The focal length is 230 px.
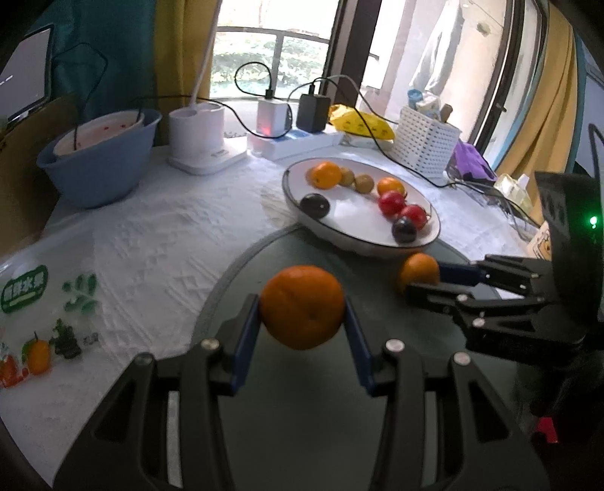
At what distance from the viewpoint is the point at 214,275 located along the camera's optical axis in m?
0.168

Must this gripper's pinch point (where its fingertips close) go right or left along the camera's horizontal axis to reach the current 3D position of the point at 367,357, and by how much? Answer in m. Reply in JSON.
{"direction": "right", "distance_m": 0.024}

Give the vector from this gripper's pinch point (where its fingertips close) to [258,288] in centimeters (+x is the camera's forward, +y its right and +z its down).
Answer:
(3.5, -3.0, -0.3)

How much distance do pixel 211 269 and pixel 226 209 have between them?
0.257 ft

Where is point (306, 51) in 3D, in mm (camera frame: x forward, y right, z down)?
(1540, 60, -1725)

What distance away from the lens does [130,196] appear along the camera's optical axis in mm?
211

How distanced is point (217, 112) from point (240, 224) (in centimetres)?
18.3

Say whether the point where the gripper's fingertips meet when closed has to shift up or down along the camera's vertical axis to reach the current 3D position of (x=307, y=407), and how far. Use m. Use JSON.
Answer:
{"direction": "down", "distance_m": 0.060}

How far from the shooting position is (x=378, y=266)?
201 millimetres

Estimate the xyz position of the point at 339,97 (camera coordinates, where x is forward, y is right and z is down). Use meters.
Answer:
(0.426, 0.087, -0.320)

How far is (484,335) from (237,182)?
0.911 ft

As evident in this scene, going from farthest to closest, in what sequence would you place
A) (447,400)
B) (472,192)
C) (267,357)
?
1. (472,192)
2. (267,357)
3. (447,400)

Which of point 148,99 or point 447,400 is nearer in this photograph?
point 447,400

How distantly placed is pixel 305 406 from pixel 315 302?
0.068 metres

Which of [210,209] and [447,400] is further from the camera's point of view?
[210,209]

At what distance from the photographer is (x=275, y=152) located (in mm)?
316

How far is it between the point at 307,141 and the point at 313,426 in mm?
367

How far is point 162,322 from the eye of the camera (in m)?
0.130

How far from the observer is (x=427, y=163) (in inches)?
14.14

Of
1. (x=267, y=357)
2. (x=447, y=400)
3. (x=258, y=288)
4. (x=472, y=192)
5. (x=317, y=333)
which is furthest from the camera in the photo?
(x=472, y=192)

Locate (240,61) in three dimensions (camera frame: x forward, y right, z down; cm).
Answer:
(150.6, -51.8, -159.7)

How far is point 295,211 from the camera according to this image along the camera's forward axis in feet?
0.645

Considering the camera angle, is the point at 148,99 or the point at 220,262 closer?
the point at 220,262

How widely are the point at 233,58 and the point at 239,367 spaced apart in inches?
88.37

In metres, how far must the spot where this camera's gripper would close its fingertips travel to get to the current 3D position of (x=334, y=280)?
0.029

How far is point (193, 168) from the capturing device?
257 millimetres

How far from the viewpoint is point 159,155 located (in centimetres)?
28.8
